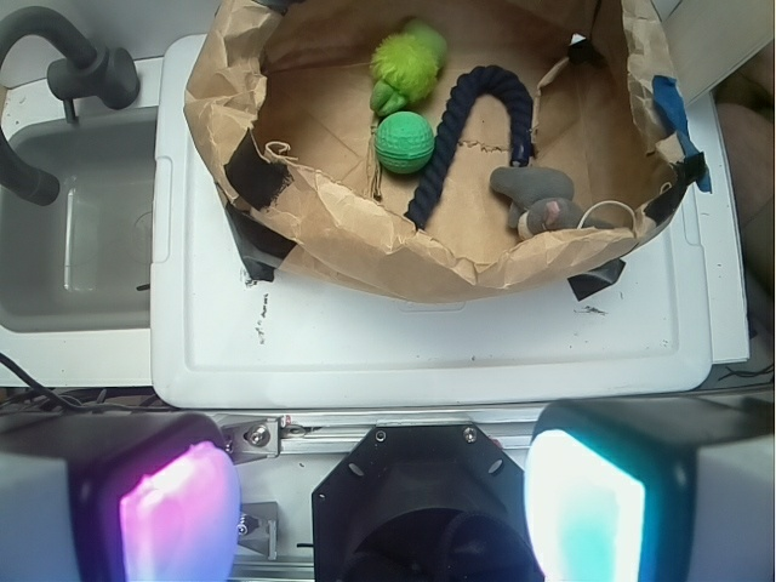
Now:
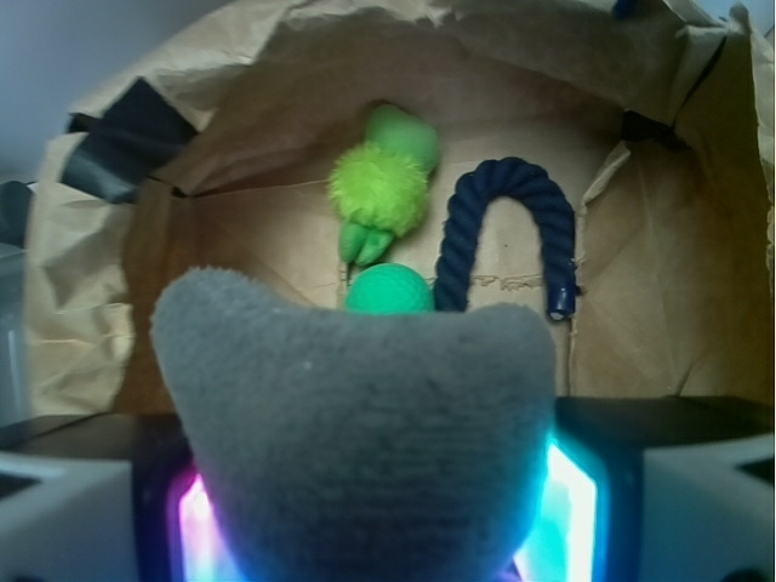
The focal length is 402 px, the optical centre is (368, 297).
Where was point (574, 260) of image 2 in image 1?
[530, 129]
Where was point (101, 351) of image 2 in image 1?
[248, 96]
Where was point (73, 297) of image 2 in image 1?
[234, 65]
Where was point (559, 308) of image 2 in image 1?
[518, 158]
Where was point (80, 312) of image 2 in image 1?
[238, 73]
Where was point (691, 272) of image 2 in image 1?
[607, 148]
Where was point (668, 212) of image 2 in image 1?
[594, 111]
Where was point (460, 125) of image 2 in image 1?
[461, 44]
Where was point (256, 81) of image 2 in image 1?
out of view
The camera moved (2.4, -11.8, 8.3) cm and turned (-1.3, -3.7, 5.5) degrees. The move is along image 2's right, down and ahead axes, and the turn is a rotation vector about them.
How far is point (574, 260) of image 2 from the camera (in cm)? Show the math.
In image 1: (530, 129)
Lens distortion: small
Corrected for the turn = (530, 129) rotated by (1.3, 3.7, -5.5) degrees = (545, 97)
Disparity in y = 97 - 260 = -163 px
Pixels from centre = 97 - 297 = -200 px
Depth = (focal length · move down - pixels from centre · move ahead) / disparity = (402 · (-11.8) - (-200) · 8.3) / (-163) = (-4743.6 - (-1660)) / (-163) = -3083.6 / (-163) = 18.9 cm
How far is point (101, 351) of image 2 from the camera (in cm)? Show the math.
In image 1: (248, 96)
Lens distortion: too large to triangulate
Depth by eye ≈ 11.9 cm
